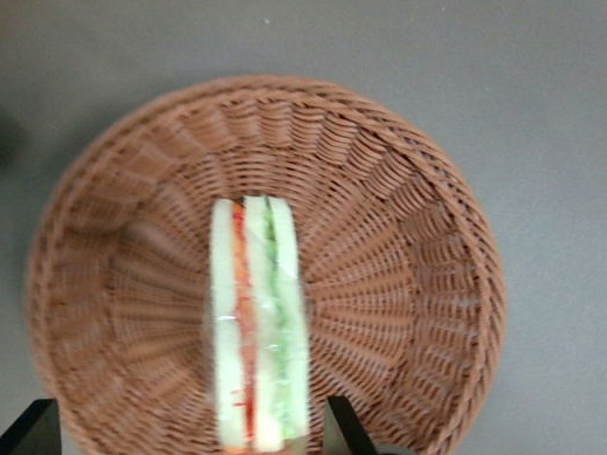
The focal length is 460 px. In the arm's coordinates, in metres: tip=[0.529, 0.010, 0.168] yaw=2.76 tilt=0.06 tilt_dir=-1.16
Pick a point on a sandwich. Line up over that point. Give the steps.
Sandwich: pixel (256, 326)
Going straight down, the gripper lands at: (233, 343)
Gap right in the image ≈ 0.011 m
Gap up in the image ≈ 0.007 m
Image right, in the arm's axes = (cos(yaw), sin(yaw)) = (cos(2.76), sin(2.76)) = (-0.928, 0.372)
Image up, in the arm's axes = (-sin(yaw), cos(yaw)) = (-0.372, -0.928)
Move = gap right × image right + gap up × image up = 0.011 × (-0.928, 0.372) + 0.007 × (-0.372, -0.928) = (-0.013, -0.002) m
Target = tip + move = (0.529, 0.010) + (-0.013, -0.002) = (0.516, 0.008) m
Distance to move = √((-0.013)² + (-0.002)²) = 0.013 m
Lined up already (within 0.02 m)? 0.013 < 0.02, so yes
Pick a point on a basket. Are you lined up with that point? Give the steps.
Basket: pixel (401, 238)
Going straight down, the gripper lands at: (233, 343)
Gap right in the image ≈ 0.107 m
Gap up in the image ≈ 0.046 m
Image right, in the arm's axes = (cos(yaw), sin(yaw)) = (cos(2.76), sin(2.76)) = (-0.928, 0.372)
Image up, in the arm's axes = (-sin(yaw), cos(yaw)) = (-0.372, -0.928)
Move = gap right × image right + gap up × image up = 0.107 × (-0.928, 0.372) + 0.046 × (-0.372, -0.928) = (-0.116, -0.003) m
Target = tip + move = (0.529, 0.010) + (-0.116, -0.003) = (0.413, 0.007) m
Distance to move = √((-0.116)² + (-0.003)²) = 0.116 m
Lined up (within 0.02 m)? 0.116 ≥ 0.02, so no
